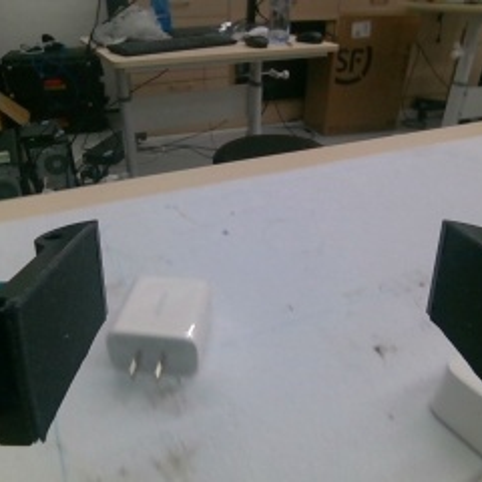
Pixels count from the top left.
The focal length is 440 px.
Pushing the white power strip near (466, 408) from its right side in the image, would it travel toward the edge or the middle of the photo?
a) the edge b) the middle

b)

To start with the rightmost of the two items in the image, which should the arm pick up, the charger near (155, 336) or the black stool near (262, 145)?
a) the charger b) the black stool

b)

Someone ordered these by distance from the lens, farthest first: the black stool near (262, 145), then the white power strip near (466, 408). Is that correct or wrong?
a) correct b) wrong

a)

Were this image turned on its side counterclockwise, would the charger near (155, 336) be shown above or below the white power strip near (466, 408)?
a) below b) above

a)

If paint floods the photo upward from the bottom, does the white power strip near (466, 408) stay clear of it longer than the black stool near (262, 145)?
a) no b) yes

a)

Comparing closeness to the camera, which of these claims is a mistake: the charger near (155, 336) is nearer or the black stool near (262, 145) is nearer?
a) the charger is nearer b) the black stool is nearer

b)

